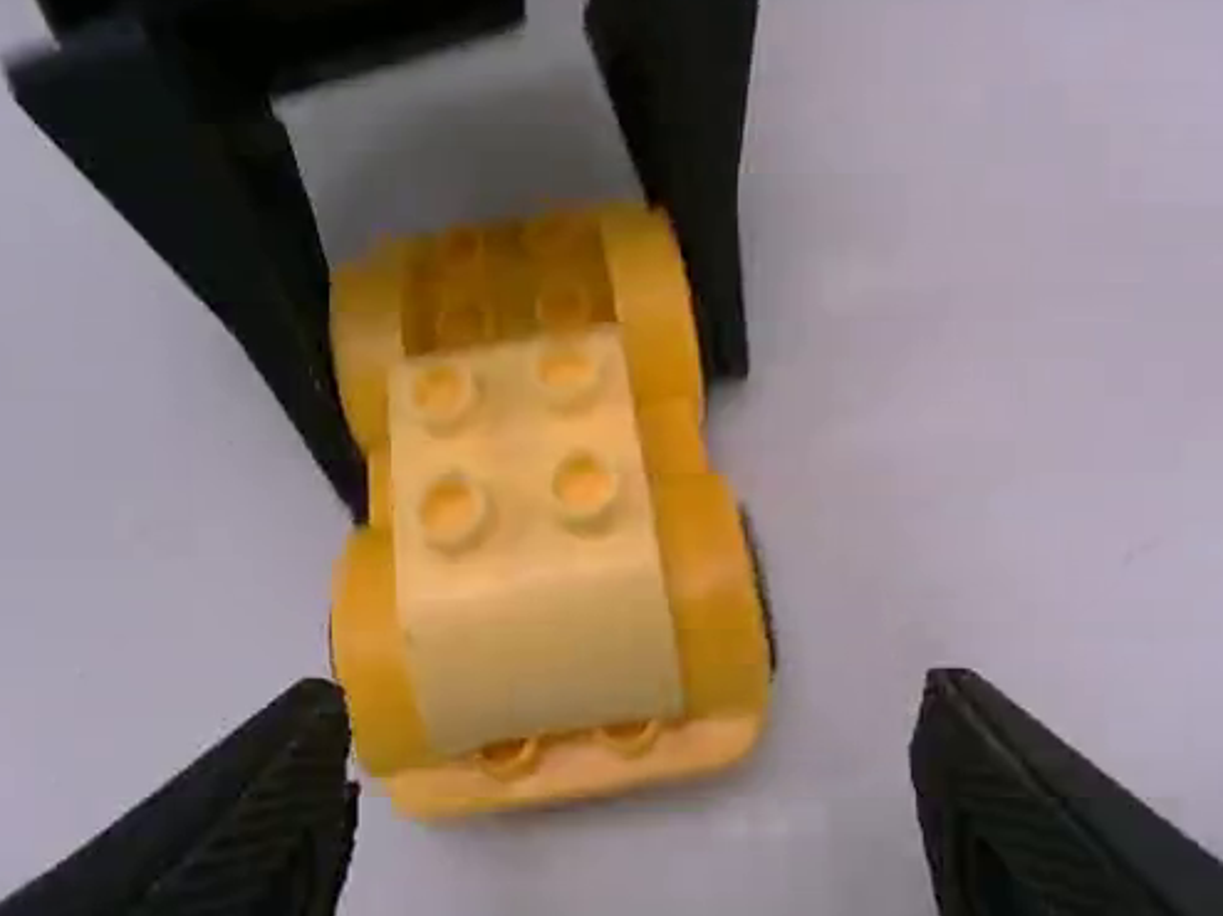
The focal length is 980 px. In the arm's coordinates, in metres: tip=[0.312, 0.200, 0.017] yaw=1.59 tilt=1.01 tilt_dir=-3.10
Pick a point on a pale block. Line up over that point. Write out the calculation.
Pale block: pixel (535, 625)
Spot straight below the gripper: (650, 797)
Offset right in the image ≈ -0.014 m
Offset up in the image ≈ 0.016 m
Image right, in the arm's axes = (cos(yaw), sin(yaw)) = (cos(1.59), sin(1.59)) = (-0.019, 1.000)
Image up, in the arm's axes = (-sin(yaw), cos(yaw)) = (-1.000, -0.019)
Move = offset right × image right + offset up × image up = -0.014 × (-0.019, 1.000) + 0.016 × (-1.000, -0.019) = (-0.016, -0.014) m
Goal = tip + move = (0.312, 0.200) + (-0.016, -0.014) = (0.296, 0.186) m
Distance to move = √((-0.016)² + (-0.014)²) = 0.021 m
Lined up already (within 0.02 m)? 0.021 ≥ 0.02, so no
